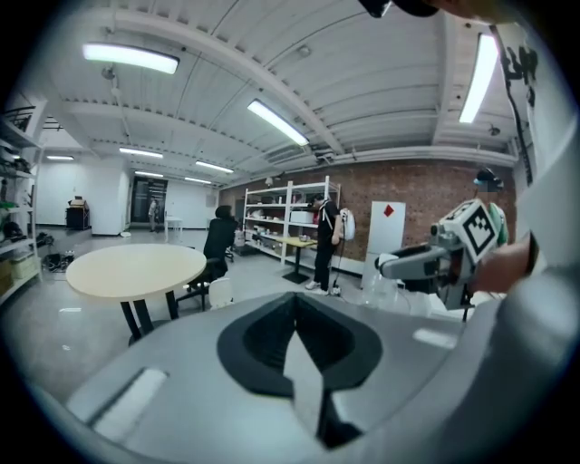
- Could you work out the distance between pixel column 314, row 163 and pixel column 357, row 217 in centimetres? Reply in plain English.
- Measured point to point, pixel column 314, row 163 and pixel column 357, row 217 are 161 centimetres apart.
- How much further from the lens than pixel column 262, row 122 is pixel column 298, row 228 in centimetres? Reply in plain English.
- Depth-wise, pixel column 298, row 228 exceeds pixel column 262, row 122 by 134 centimetres.
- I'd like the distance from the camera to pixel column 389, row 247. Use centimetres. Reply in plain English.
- Along the camera's viewing axis, pixel column 389, row 247 is 173 centimetres out.
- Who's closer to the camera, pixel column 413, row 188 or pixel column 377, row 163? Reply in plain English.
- Measured from the camera, the closer of pixel column 413, row 188 and pixel column 377, row 163 is pixel column 413, row 188.
